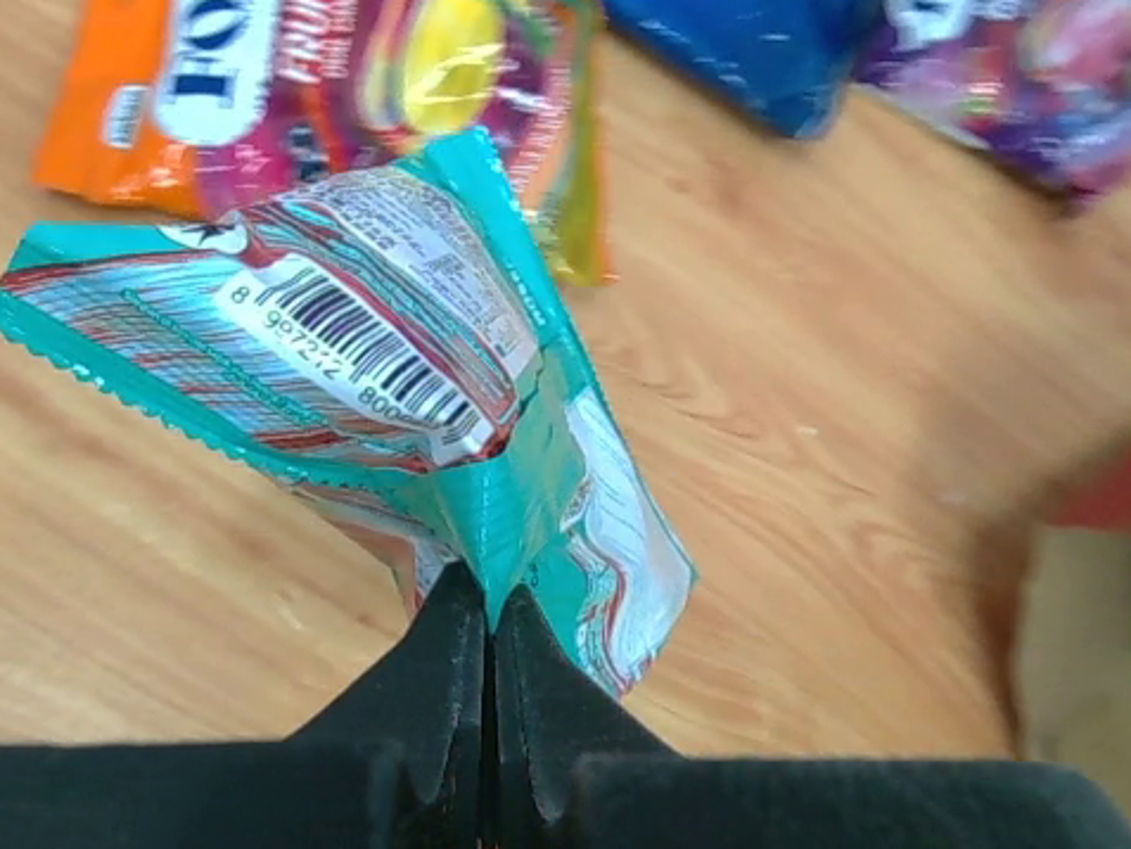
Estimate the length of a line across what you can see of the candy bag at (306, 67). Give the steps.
Physical span ≈ 16.5 cm
Endpoints: (81, 30), (591, 115)
Span in the image = √((591 − 81)² + (115 − 30)²) = 517 px
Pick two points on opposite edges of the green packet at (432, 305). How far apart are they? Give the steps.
Physical span ≈ 5.6 cm
Endpoints: (304, 499), (509, 189)
Span in the image = √((509 − 304)² + (499 − 189)²) = 372 px
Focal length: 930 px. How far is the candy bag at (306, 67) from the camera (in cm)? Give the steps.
Distance from the camera = focal length × physical span ÷ span in the image = 930 × 16.5 ÷ 517 = 29.7 cm
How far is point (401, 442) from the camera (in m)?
0.120
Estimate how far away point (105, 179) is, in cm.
27.5
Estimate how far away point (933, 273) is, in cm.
37.0
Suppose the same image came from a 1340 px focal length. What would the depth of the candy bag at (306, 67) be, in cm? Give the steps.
Distance from the camera = focal length × physical span ÷ span in the image = 1340 × 16.5 ÷ 517 = 42.8 cm
